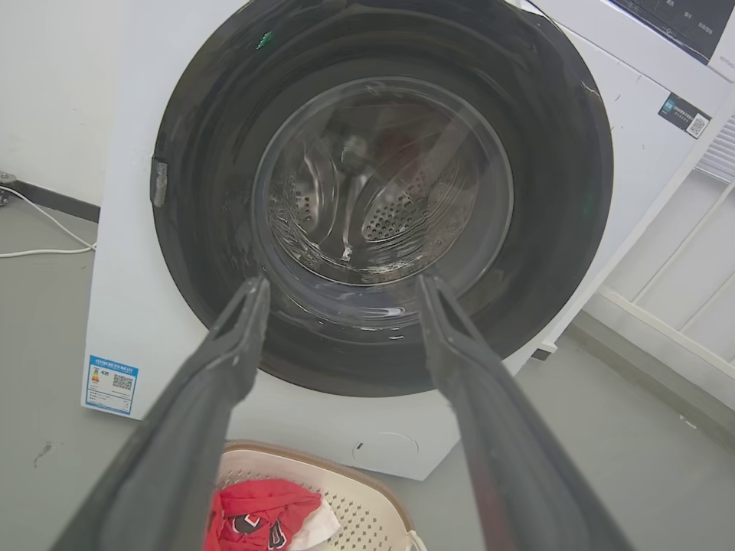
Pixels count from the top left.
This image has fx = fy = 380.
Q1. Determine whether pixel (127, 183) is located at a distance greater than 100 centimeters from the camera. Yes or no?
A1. no

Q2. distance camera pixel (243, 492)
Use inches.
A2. 18.3 inches

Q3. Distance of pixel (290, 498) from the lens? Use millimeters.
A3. 479 millimeters

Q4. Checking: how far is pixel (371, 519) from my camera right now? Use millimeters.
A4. 536 millimeters

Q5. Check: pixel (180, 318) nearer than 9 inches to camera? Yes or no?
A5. no

